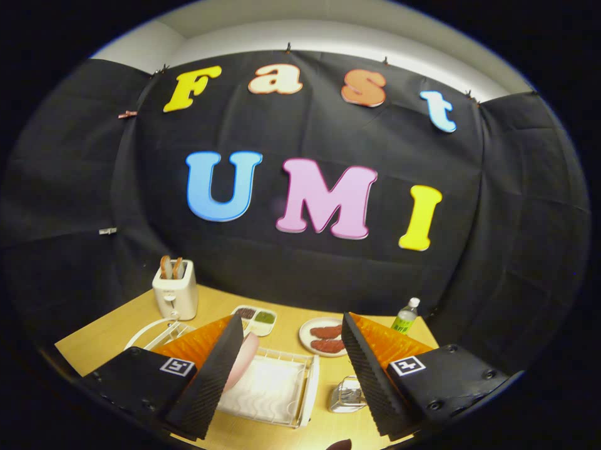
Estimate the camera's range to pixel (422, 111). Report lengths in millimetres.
Approx. 686 millimetres.

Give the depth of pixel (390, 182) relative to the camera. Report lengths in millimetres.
Approx. 745 millimetres.

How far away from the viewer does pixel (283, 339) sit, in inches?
Approx. 21.4 inches.

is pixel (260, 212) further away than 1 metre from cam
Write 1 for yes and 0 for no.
0

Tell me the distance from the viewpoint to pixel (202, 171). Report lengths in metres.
Approx. 0.765 metres.

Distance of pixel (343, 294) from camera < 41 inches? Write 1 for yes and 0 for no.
1

